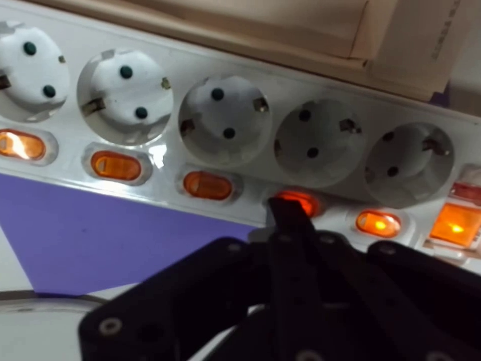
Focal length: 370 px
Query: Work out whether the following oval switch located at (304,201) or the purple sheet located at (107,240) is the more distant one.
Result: The purple sheet is more distant.
